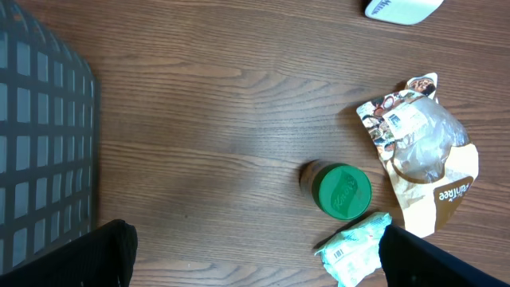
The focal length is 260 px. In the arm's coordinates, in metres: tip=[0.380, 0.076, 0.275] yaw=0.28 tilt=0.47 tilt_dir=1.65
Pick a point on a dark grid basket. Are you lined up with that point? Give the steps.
Dark grid basket: pixel (49, 82)
Spot straight below the gripper: (236, 168)
Error right in the picture ≈ -0.165 m
Error up in the picture ≈ 0.086 m
Picture right, in the arm's axes = (cos(yaw), sin(yaw)) = (cos(0.28), sin(0.28)) = (0.961, 0.276)
Picture up, in the arm's axes = (-sin(yaw), cos(yaw)) = (-0.276, 0.961)
Move = error right × picture right + error up × picture up = -0.165 × (0.961, 0.276) + 0.086 × (-0.276, 0.961) = (-0.182, 0.037) m
Goal = tip + move = (0.380, 0.076) + (-0.182, 0.037) = (0.198, 0.113) m
Length of the move = √((-0.182)² + 0.037²) = 0.186 m
Lined up (within 0.02 m)? 0.186 ≥ 0.02, so no
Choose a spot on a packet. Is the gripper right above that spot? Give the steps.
Packet: pixel (427, 152)
Spot straight below the gripper: (236, 168)
Error right in the picture ≈ 0.265 m
Error up in the picture ≈ 0.026 m
Picture right, in the arm's axes = (cos(yaw), sin(yaw)) = (cos(0.28), sin(0.28)) = (0.961, 0.276)
Picture up, in the arm's axes = (-sin(yaw), cos(yaw)) = (-0.276, 0.961)
Move = error right × picture right + error up × picture up = 0.265 × (0.961, 0.276) + 0.026 × (-0.276, 0.961) = (0.247, 0.098) m
Goal = tip + move = (0.380, 0.076) + (0.247, 0.098) = (0.627, 0.174) m
Length of the move = √(0.247² + 0.098²) = 0.266 m
Lined up (within 0.02 m)? 0.266 ≥ 0.02, so no
